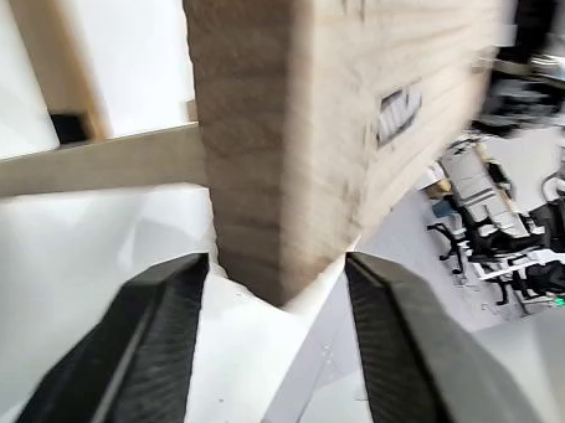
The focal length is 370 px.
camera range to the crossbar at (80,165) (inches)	4.7
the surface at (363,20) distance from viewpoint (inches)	3.3
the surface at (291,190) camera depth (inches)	3.1
